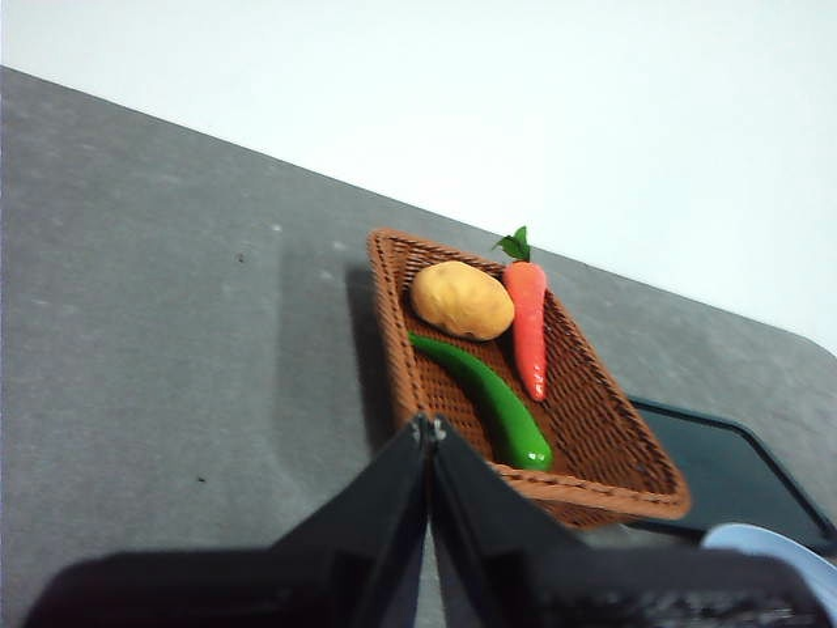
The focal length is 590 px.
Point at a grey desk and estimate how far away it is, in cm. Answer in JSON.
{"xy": [170, 340], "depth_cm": 37.9}
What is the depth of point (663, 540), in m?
0.427
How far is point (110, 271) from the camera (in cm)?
41.1
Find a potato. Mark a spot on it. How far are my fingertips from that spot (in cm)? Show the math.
Where the fingertips would meet: at (428, 434), depth ≈ 13.3 cm
Potato: at (462, 298), depth ≈ 48.6 cm
Ahead = object depth - fingertip depth = 48.6 - 13.3 = 35.3 cm
Right of the fingertips ≈ 2.8 cm
Down from the fingertips ≈ -4.0 cm
Straight-line distance = sqrt(ahead^2 + right^2 + down^2) = sqrt(35.3^2 + 2.8^2 + (-4.0)^2) = 35.6 cm
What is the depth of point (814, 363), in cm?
98.2
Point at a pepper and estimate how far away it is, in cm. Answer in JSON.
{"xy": [484, 397], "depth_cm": 42.4}
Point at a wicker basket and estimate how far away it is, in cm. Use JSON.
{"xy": [391, 340], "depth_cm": 37.9}
